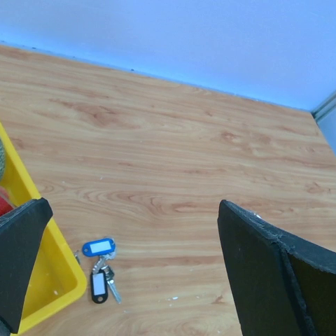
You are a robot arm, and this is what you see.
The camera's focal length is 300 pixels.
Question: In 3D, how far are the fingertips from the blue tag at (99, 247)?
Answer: 30.2 centimetres from the fingertips.

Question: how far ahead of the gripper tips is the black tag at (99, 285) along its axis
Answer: 5.3 centimetres along the approach axis.

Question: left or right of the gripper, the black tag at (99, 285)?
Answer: Left, judging by the image.

